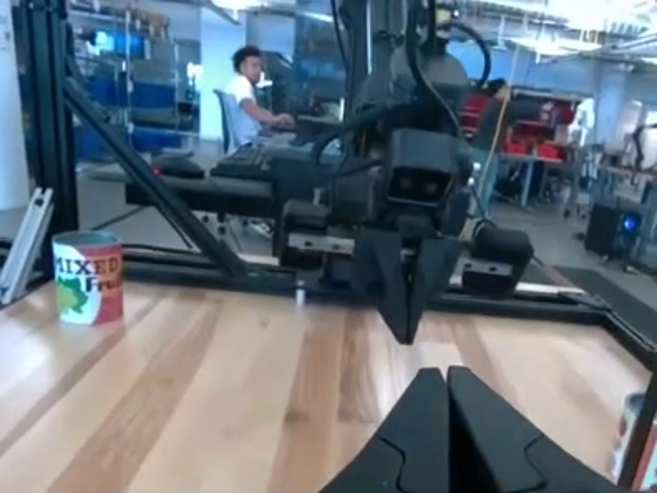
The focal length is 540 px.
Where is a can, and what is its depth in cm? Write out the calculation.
Location: (88, 254)
Edge pixels: (87, 231), (87, 324)
Apparent span = 324 - 231 = 93 px
True span ~ 10.1 cm
Depth = focal length * true span / apparent span = 540 * 10.1 / 93 = 58.6 cm
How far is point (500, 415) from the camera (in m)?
0.081
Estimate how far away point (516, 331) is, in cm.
69.9
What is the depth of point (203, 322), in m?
0.619
